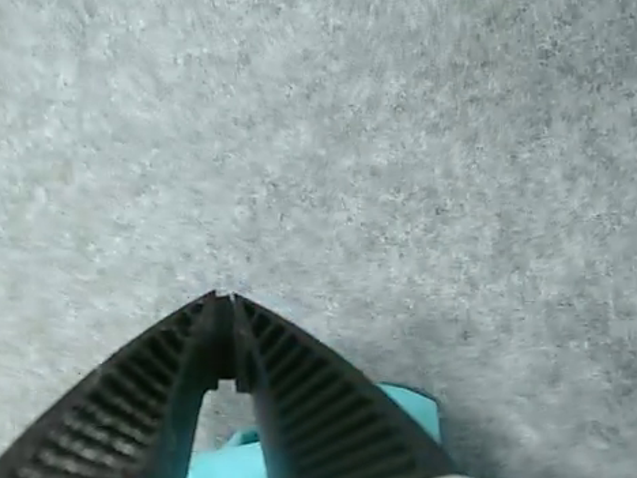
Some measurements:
### Could you estimate how far the spot at pixel [576, 406] is from the camera?
[A] 20.8cm [B] 9.8cm [C] 44.4cm [D] 94.7cm
A

### I need to know: is the spot at pixel [569, 154] nearer the camera than the spot at pixel [72, 72] is?
[A] No [B] Yes
B

### Of the two, the spot at pixel [223, 217] and the spot at pixel [410, 440], which one is farther back?
[A] the spot at pixel [410, 440] [B] the spot at pixel [223, 217]
B

### What's the as-the-crow-flies distance from the spot at pixel [493, 331] to the spot at pixel [72, 72]?
[A] 19.2cm [B] 11.1cm
A

### What's the depth to the spot at pixel [493, 331]?
[A] 8.0cm [B] 34.8cm [C] 21.3cm [D] 13.1cm
C

